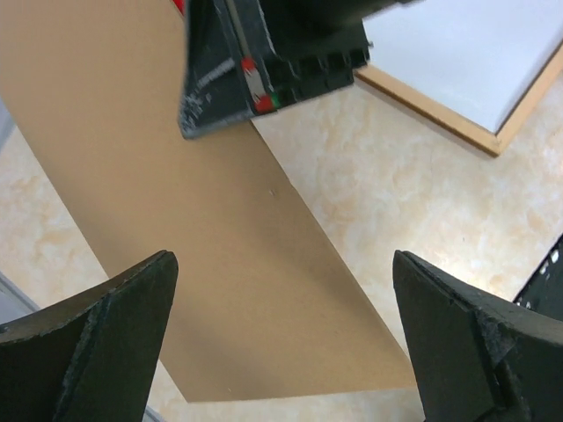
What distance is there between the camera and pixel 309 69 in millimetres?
149

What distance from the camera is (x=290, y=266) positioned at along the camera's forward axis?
0.696 ft

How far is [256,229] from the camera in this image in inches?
8.57

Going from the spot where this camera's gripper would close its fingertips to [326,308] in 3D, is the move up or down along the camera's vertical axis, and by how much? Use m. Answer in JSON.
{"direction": "down", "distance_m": 0.034}

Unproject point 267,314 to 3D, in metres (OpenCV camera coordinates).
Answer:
(-0.009, 0.067, 0.245)

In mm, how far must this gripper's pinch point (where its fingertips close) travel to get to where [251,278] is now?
96

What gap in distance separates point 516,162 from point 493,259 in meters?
0.111

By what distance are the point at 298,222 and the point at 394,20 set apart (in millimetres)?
370

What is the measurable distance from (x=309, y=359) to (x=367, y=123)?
30.6cm

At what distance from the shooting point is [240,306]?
0.262m

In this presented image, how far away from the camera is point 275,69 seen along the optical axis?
0.449 ft

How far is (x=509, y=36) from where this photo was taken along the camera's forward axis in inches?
16.53

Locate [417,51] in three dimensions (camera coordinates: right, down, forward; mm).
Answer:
(160, -188, 444)

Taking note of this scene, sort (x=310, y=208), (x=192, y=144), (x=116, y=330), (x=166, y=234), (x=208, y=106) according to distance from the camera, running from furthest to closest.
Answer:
(x=310, y=208) → (x=166, y=234) → (x=192, y=144) → (x=208, y=106) → (x=116, y=330)

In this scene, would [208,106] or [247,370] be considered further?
[247,370]

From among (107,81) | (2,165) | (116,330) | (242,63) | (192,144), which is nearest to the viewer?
(116,330)

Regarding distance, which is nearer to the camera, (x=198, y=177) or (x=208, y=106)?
(x=208, y=106)

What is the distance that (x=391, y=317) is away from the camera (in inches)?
17.29

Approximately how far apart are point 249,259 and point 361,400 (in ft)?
1.009

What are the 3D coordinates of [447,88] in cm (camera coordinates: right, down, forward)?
(19.1, -14.1, 43.3)

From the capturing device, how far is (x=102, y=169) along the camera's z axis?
31.9 centimetres

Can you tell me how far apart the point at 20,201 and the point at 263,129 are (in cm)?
39.4

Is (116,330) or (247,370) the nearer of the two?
(116,330)

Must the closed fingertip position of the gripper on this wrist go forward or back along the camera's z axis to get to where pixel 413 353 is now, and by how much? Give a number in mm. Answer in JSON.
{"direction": "back", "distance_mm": 22}

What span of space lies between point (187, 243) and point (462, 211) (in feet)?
1.023

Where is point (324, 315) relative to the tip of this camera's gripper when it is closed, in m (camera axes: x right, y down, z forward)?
(0.023, 0.039, 0.062)

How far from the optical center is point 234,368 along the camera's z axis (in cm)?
30.8
